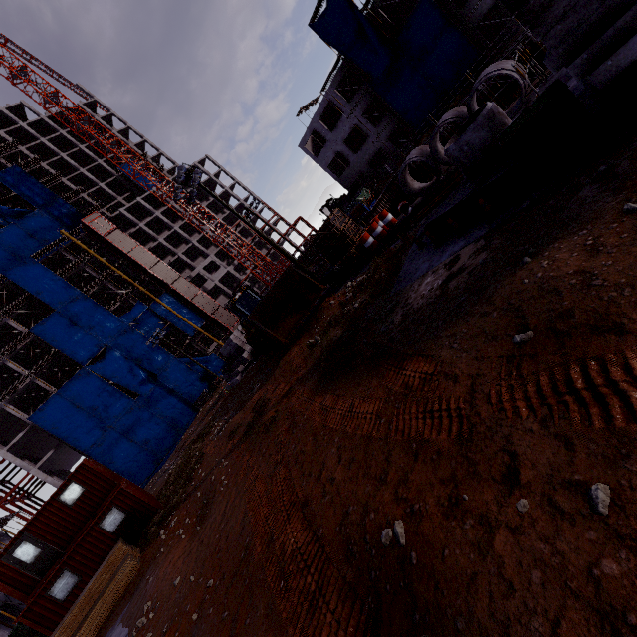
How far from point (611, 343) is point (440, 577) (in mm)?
2543

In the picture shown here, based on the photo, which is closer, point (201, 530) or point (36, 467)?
point (201, 530)

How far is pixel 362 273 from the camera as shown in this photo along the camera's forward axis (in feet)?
47.3

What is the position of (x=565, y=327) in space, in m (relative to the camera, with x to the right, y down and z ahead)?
(2.63, 0.10, 3.39)

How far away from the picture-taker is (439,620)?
8.27 feet

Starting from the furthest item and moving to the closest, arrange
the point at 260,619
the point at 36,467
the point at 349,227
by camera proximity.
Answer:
the point at 36,467 > the point at 349,227 > the point at 260,619

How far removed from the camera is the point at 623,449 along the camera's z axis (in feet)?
7.59

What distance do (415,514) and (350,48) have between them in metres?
40.0

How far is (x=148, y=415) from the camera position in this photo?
44.4 m

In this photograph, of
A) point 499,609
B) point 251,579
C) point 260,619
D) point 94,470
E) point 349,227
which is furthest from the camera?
point 94,470

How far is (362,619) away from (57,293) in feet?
184

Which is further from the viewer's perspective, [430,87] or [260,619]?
[430,87]

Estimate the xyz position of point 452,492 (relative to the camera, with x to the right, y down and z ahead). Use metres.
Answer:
(1.38, 1.78, 3.27)

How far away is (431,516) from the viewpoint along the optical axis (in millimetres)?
3150

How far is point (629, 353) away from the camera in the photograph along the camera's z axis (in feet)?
8.73

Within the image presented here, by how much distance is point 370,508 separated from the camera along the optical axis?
409cm

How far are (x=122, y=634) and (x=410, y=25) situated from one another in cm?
4248

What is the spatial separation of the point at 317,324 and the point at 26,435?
47.2m

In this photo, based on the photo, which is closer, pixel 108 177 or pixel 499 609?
pixel 499 609

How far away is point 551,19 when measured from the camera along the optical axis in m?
5.16

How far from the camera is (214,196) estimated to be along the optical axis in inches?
790

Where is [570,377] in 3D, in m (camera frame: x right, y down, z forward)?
(2.35, 0.55, 2.97)

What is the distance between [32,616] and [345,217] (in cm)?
2327
